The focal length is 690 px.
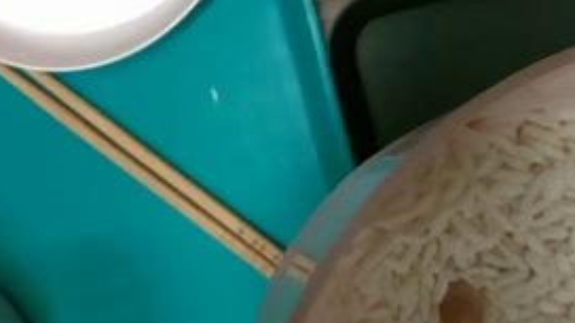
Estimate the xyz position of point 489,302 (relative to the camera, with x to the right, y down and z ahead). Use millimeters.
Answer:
(39, 28, 138)

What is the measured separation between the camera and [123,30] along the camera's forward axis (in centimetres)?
32.3

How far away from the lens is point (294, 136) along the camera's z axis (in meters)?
0.331

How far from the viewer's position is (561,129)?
133 mm

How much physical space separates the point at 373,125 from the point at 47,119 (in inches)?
6.47

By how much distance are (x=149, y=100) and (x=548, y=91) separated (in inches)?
9.62

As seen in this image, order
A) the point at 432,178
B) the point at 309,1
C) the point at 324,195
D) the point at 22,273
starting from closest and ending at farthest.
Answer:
the point at 432,178 < the point at 309,1 < the point at 324,195 < the point at 22,273

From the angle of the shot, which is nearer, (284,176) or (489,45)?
(489,45)

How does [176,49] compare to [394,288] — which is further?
[176,49]

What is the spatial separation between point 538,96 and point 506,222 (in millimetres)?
27

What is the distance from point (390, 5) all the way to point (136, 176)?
0.482ft

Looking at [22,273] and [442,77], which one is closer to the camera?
[442,77]

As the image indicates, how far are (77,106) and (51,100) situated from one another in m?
0.014

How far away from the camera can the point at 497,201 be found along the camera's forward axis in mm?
134

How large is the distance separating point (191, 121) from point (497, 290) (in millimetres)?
222

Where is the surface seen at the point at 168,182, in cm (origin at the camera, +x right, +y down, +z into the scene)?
(-6.0, 1.0, 34.1)

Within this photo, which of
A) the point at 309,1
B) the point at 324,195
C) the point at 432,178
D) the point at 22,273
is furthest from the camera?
the point at 22,273

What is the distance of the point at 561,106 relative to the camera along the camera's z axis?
129 millimetres

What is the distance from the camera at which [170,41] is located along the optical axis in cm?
33.0

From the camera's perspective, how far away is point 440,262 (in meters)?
0.132

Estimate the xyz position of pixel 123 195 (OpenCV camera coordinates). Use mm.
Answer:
(-84, 17, 347)

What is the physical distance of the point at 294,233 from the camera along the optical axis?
1.107 ft

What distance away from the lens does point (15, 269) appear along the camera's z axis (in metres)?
0.363
